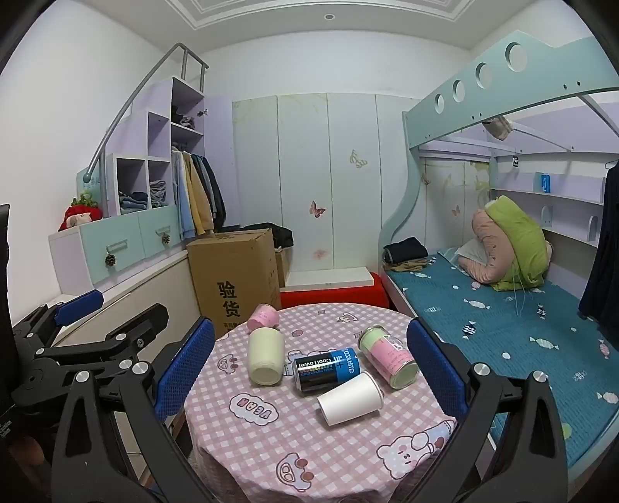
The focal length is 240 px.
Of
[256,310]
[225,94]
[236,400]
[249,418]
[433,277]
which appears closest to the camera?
[249,418]

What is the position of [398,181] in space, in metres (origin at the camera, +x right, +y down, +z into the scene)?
(0.720, -0.562, 1.764)

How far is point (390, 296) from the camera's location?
1.615m

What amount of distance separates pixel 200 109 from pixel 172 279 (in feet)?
4.640

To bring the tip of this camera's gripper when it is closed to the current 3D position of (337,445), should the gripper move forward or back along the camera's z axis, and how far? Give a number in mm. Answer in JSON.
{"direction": "forward", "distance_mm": 133}

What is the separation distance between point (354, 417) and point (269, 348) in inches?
7.96

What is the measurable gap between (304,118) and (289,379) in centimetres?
180.0

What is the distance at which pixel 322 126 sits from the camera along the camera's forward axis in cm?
168.3

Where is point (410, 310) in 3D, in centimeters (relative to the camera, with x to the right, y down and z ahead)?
(55.6, 31.9, 120.0)

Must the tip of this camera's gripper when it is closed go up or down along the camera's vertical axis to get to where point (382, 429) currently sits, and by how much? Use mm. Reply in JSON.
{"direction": "down", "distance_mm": 237}

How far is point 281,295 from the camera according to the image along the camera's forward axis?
1.625 meters

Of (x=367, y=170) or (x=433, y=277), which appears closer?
(x=433, y=277)

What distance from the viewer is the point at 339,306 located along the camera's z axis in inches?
27.59

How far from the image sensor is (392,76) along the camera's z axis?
1541 mm

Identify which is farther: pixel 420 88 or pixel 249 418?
pixel 420 88

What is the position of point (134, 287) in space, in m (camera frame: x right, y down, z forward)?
(-0.731, 0.151, 0.803)

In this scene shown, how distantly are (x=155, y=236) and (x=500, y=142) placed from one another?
263.7cm

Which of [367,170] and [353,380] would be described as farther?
[367,170]

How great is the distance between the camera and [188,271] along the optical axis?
125.2cm

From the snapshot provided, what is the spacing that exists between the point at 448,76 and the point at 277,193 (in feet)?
6.496

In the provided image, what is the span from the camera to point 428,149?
5.388 feet

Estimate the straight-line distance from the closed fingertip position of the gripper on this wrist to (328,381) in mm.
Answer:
302

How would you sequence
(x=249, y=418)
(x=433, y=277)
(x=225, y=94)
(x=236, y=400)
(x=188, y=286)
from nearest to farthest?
(x=249, y=418), (x=236, y=400), (x=188, y=286), (x=433, y=277), (x=225, y=94)

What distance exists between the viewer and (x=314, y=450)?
257mm

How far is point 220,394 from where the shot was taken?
0.372m

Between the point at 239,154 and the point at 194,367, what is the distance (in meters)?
1.928

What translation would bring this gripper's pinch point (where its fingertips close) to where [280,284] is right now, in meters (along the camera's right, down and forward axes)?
(-0.198, 0.188, 1.516)
